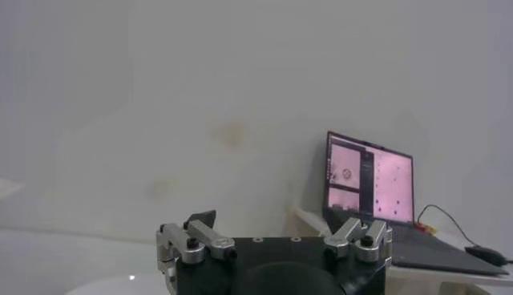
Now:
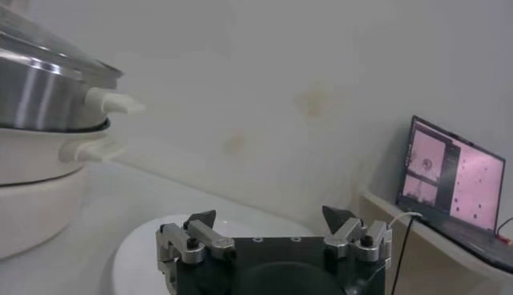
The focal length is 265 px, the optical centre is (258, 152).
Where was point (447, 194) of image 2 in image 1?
[369, 197]
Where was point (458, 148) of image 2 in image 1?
[372, 154]
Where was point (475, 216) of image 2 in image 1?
[395, 212]
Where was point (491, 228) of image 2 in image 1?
[410, 219]
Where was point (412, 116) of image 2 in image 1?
[327, 132]
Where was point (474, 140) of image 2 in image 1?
[383, 145]
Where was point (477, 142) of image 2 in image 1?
[386, 146]
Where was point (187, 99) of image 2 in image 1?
[101, 150]
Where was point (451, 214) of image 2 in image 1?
[375, 215]
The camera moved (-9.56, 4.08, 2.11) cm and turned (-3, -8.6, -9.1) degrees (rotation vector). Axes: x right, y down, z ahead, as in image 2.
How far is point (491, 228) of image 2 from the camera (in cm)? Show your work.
In image 1: (410, 219)
Lens distortion: small
Corrected for the turn = (410, 219) rotated by (3, 8.6, 9.1) degrees = (452, 239)
Parallax in x = 452 - 491 = -39 px
Pixels from centre = 452 - 258 = 194 px
Depth = (focal length × move right - pixels from centre × move ahead) / parallax = (265 × (-9.56) - 194 × 2.11) / (-39) = (-2533.4 - 409.34) / (-39) = -2942.74 / (-39) = 75.5 cm
